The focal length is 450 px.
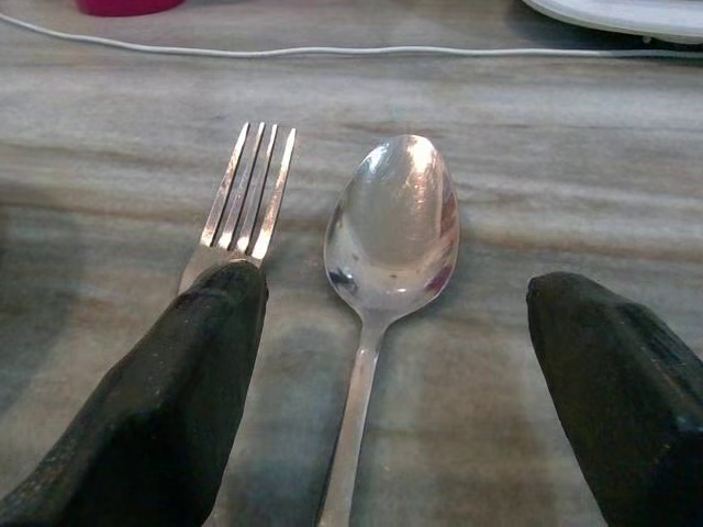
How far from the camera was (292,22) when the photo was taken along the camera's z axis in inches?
12.69

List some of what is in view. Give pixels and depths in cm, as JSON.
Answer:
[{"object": "spoon", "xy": [385, 276], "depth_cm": 12.5}]

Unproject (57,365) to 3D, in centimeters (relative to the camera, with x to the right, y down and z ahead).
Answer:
(-7.6, 2.8, 11.3)

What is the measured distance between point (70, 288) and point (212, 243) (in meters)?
0.043

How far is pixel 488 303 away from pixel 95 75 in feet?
0.834

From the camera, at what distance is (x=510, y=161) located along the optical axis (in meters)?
0.185

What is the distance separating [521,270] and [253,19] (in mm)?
290

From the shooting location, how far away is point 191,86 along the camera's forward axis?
241 mm

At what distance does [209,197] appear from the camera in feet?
0.542

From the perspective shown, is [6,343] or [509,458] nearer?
[509,458]

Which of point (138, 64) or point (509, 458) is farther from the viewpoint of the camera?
point (138, 64)

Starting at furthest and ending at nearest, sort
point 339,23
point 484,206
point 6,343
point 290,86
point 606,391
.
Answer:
1. point 339,23
2. point 290,86
3. point 484,206
4. point 6,343
5. point 606,391

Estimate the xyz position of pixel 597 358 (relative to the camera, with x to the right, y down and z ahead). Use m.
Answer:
(0.041, 0.017, 0.073)

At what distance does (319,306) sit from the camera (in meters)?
0.128

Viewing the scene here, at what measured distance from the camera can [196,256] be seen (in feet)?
0.456

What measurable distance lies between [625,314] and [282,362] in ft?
0.255

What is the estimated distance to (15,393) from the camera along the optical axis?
107 millimetres

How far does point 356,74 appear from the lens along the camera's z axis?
0.829 ft
